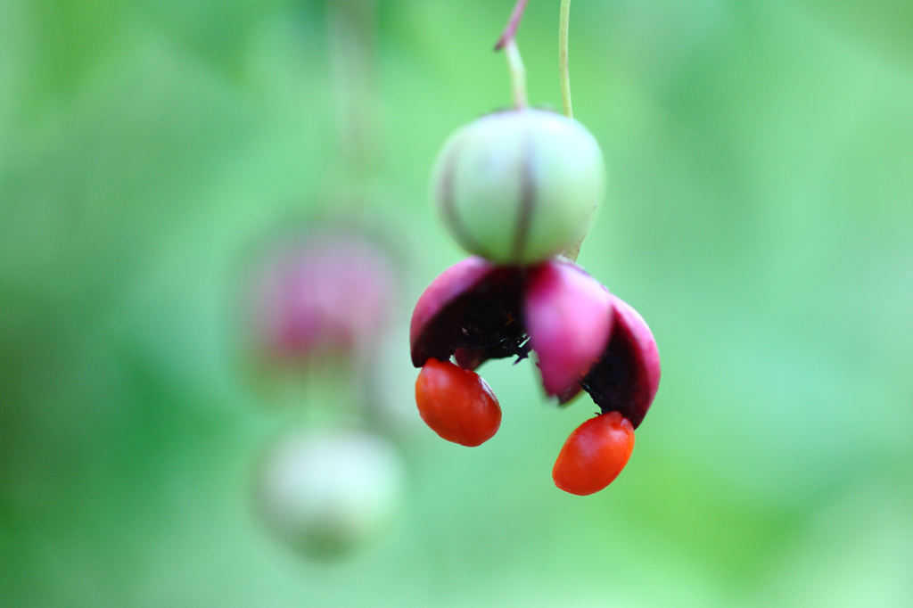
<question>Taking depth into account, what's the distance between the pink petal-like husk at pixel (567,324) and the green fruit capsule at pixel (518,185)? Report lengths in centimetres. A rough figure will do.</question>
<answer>1</answer>
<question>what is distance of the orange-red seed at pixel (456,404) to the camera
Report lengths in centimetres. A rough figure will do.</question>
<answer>9</answer>
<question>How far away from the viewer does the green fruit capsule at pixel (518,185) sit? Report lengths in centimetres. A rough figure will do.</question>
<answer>8</answer>
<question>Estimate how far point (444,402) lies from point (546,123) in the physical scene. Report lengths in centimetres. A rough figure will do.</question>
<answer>2</answer>
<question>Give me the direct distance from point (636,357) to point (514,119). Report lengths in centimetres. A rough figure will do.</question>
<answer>2</answer>
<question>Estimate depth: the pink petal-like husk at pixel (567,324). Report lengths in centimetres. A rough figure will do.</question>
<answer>8</answer>
